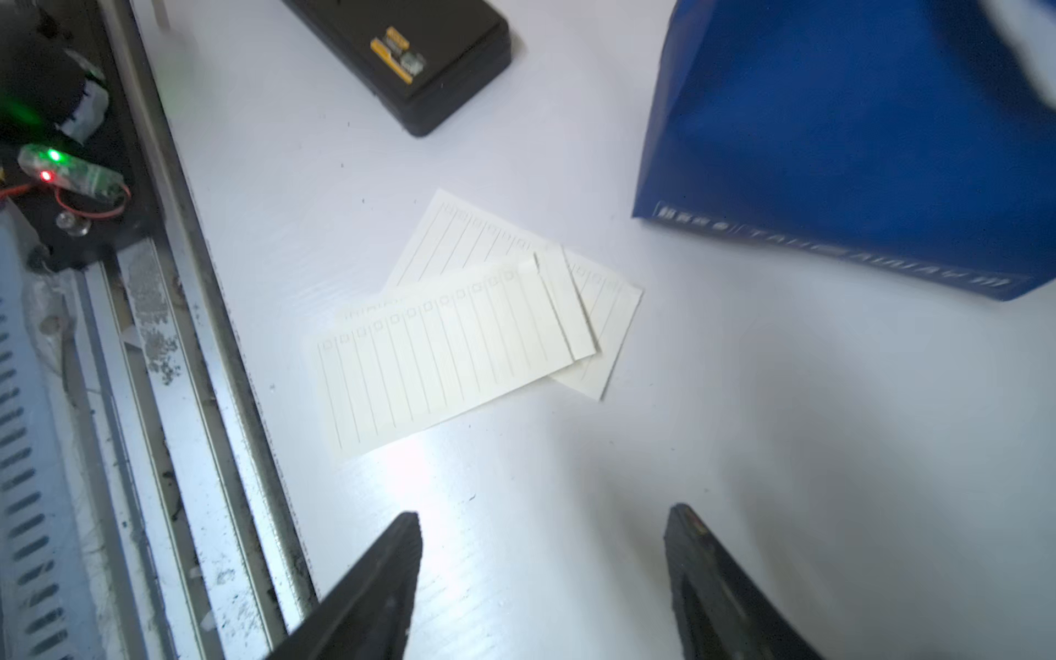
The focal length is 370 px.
What's the grasp width for the lined receipt at pixel (441, 347)? Give it in cm. Roughly is fine. Answer: 7 centimetres
Let me know the length of the lined receipt at pixel (441, 347). Give it in cm. Roughly is fine. Answer: 14 centimetres
